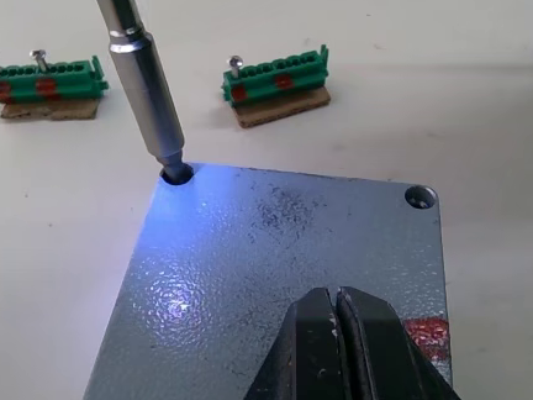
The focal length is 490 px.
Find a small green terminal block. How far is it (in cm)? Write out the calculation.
Position in the image: (260, 82)
Edges: (224, 92), (326, 64)
Size in the image = √((326 − 224)² + (92 − 64)²) = 106 px
Physical size ≈ 4.6 cm
Distance = focal length × physical size / size in the image = 490 × 4.6 / 106 = 21.3 cm
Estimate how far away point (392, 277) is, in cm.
10.8
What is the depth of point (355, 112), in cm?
22.5
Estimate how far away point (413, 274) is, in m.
0.108
